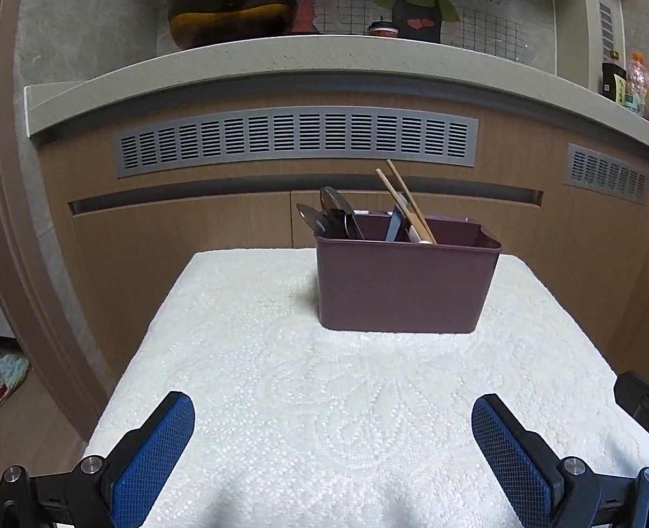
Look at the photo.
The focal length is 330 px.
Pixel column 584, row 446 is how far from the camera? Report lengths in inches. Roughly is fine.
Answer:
7in.
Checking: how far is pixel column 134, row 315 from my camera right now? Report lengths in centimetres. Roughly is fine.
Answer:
59cm.
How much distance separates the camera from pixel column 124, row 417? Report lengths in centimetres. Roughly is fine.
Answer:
22cm.
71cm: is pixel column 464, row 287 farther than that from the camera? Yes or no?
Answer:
No.
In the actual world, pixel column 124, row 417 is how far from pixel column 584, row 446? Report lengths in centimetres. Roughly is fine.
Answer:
40cm.
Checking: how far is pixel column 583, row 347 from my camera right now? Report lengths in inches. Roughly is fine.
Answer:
12in.
